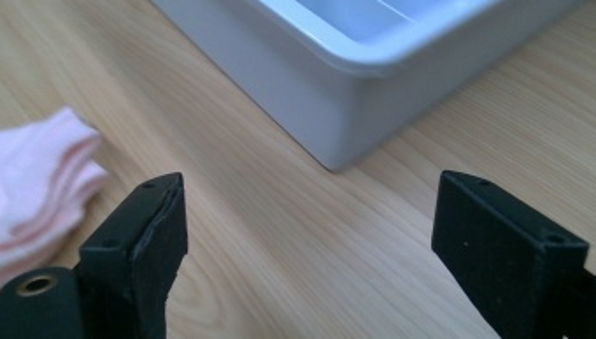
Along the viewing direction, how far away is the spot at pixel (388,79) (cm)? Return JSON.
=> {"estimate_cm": 15.1}
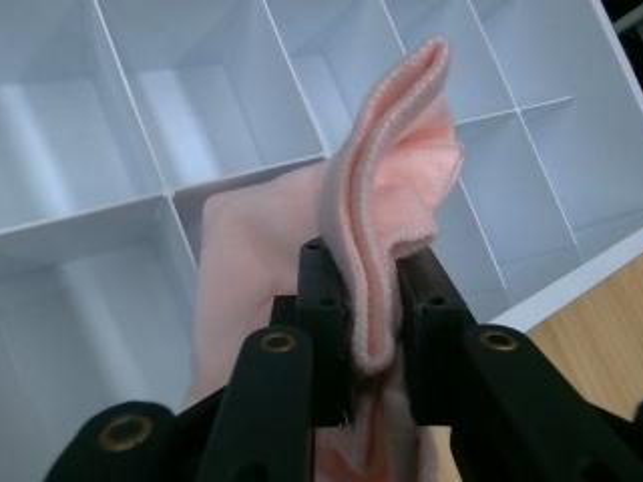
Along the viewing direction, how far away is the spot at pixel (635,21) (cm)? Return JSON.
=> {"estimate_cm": 118.5}
